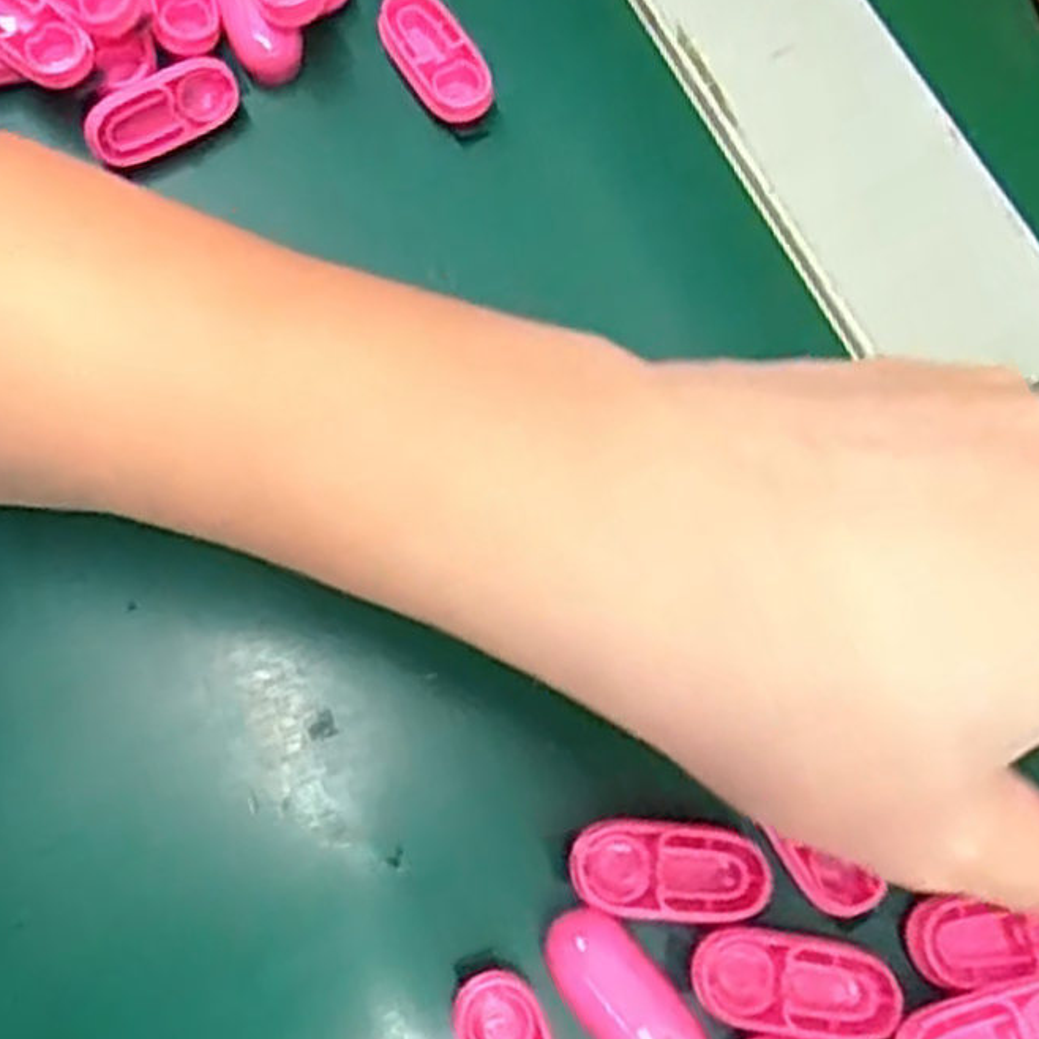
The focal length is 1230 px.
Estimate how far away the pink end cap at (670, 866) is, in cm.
21.5
